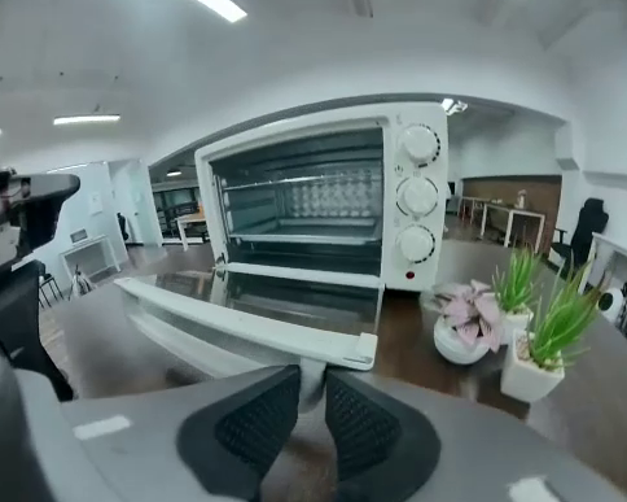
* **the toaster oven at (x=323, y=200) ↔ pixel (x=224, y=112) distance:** 329 cm
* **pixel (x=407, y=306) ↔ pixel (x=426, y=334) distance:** 6 cm
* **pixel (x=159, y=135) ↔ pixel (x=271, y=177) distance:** 467 cm
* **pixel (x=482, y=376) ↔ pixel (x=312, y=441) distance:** 17 cm
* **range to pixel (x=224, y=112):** 263 cm
